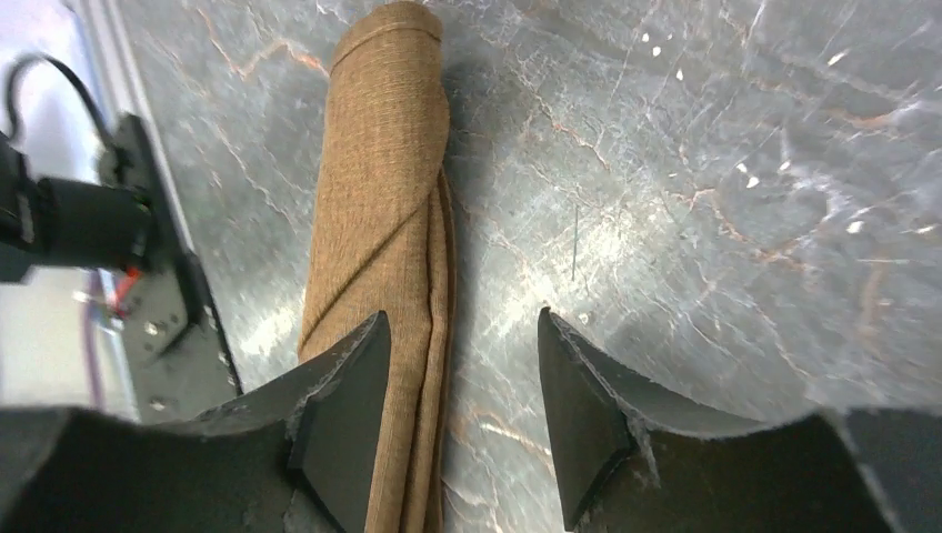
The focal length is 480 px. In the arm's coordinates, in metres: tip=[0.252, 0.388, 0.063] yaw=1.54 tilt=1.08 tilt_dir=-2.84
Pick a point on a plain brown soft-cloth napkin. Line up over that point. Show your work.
Plain brown soft-cloth napkin: at (381, 249)
Spot straight below the gripper: (536, 320)
Offset right in the image ≈ -0.058 m
Offset up in the image ≈ 0.030 m
Image right, in the arm's axes = (cos(yaw), sin(yaw)) = (cos(1.54), sin(1.54)) = (0.031, 1.000)
Image up, in the arm's axes = (-sin(yaw), cos(yaw)) = (-1.000, 0.031)
Move = offset right × image right + offset up × image up = -0.058 × (0.031, 1.000) + 0.030 × (-1.000, 0.031) = (-0.032, -0.057) m
Goal = tip + move = (0.252, 0.388) + (-0.032, -0.057) = (0.220, 0.331) m
Length of the move = √((-0.032)² + (-0.057)²) = 0.065 m
Lined up before the move (within 0.02 m)? 0.065 ≥ 0.02, so no
